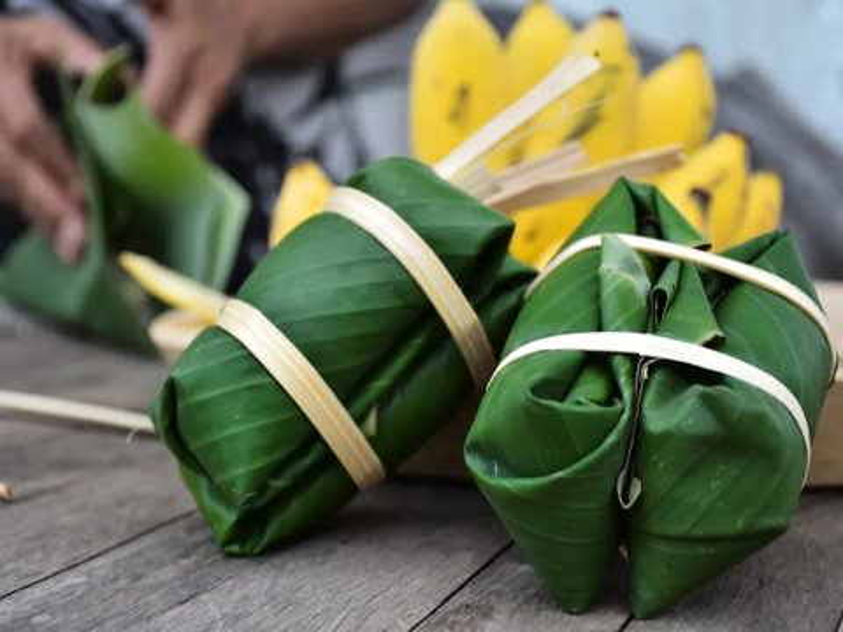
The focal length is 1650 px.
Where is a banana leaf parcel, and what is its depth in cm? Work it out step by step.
Position in the image: (648, 409)
Endpoints: (575, 610), (701, 241)
Size in the image = √((701 − 575)² + (610 − 241)²) = 390 px
Actual size ≈ 11.2 cm
Distance from the camera = focal length × actual size ÷ size in the image = 1650 × 11.2 ÷ 390 = 47.4 cm
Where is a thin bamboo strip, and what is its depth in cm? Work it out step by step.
Position in the image: (585, 179)
Endpoints: (485, 202), (682, 153)
Size in the image = √((682 − 485)² + (202 − 153)²) = 203 px
Actual size ≈ 7.2 cm
Distance from the camera = focal length × actual size ÷ size in the image = 1650 × 7.2 ÷ 203 = 58.5 cm
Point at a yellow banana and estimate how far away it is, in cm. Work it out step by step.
Position in the image: (605, 92)
Endpoints: (599, 160), (610, 11)
Size in the image = √((610 − 599)² + (160 − 11)²) = 149 px
Actual size ≈ 6.4 cm
Distance from the camera = focal length × actual size ÷ size in the image = 1650 × 6.4 ÷ 149 = 70.9 cm
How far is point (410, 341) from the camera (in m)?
0.540
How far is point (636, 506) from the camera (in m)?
0.473
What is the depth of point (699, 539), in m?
0.468
